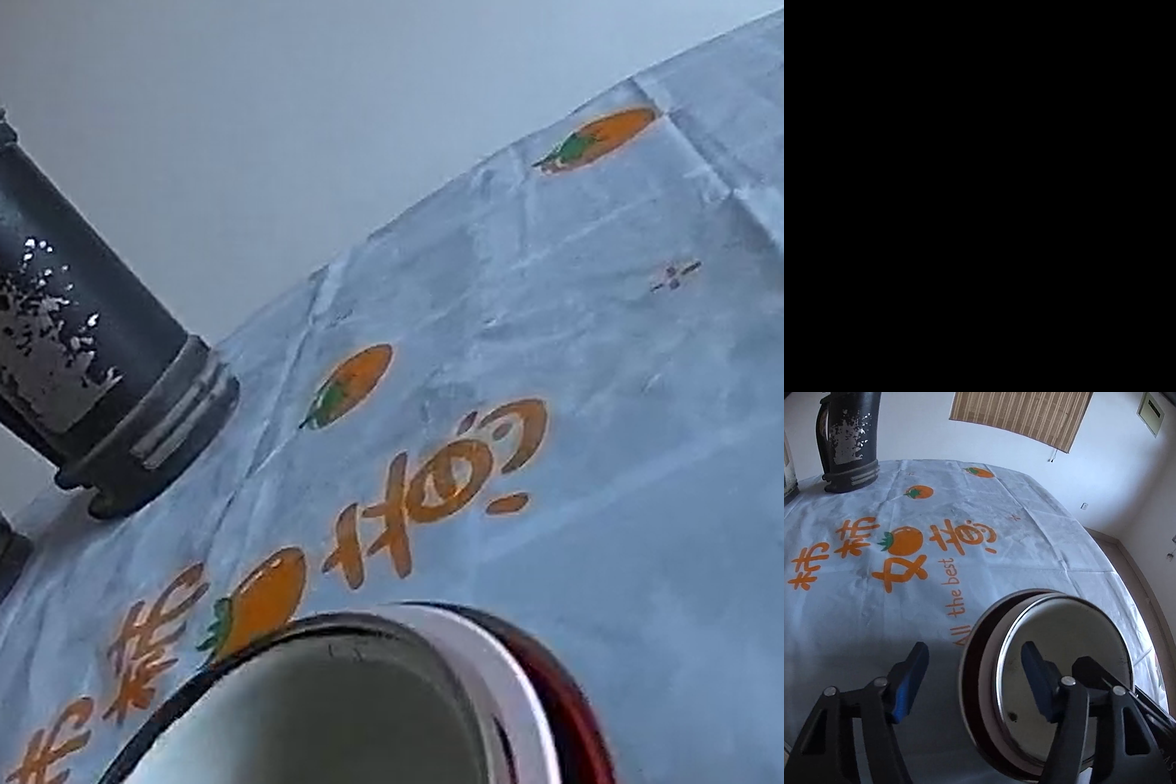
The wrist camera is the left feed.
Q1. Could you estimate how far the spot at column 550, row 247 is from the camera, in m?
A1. 0.433 m

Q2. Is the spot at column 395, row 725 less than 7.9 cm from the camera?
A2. no

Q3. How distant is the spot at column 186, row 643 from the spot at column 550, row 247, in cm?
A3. 24.4 cm

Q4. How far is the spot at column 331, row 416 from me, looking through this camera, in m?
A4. 0.437 m

